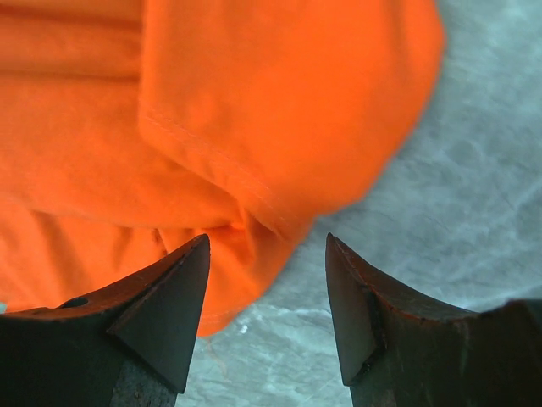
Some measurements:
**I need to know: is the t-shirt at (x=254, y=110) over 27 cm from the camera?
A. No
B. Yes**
A.

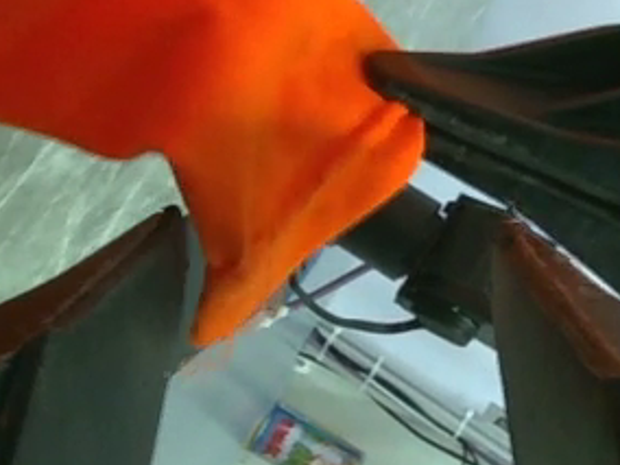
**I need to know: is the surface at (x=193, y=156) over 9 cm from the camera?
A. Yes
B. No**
A.

